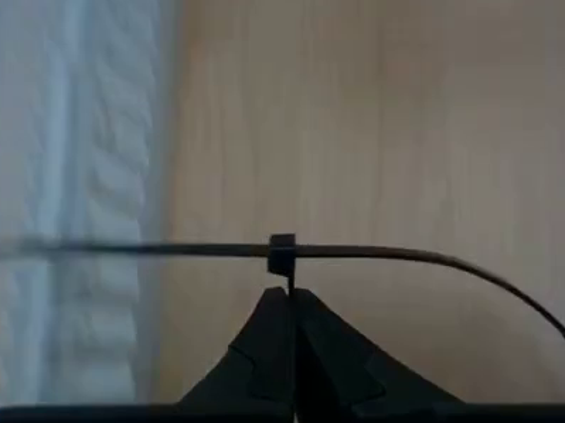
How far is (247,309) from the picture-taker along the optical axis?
0.429 feet

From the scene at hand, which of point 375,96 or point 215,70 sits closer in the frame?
point 375,96

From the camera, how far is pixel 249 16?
16.4 cm

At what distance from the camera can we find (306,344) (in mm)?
79

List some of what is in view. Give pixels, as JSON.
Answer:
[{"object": "thin black zip tie", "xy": [392, 252]}]

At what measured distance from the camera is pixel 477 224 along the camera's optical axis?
120 mm

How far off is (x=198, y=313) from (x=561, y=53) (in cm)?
12.3

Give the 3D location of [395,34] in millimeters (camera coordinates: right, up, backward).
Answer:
(34, 54, -144)

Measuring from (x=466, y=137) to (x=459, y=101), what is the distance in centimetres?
1.2

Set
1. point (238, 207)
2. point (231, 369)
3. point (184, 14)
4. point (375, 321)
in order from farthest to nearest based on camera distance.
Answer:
point (184, 14)
point (238, 207)
point (375, 321)
point (231, 369)

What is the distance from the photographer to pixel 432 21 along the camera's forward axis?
142mm

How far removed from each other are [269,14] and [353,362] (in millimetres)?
131

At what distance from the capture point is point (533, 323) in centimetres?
11.0

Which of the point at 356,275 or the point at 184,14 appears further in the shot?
the point at 184,14

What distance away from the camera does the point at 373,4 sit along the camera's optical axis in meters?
0.150

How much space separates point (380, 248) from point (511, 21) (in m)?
0.074

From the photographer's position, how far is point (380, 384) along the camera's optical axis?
63 millimetres

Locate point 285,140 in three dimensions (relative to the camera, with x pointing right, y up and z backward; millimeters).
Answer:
(1, 22, -144)
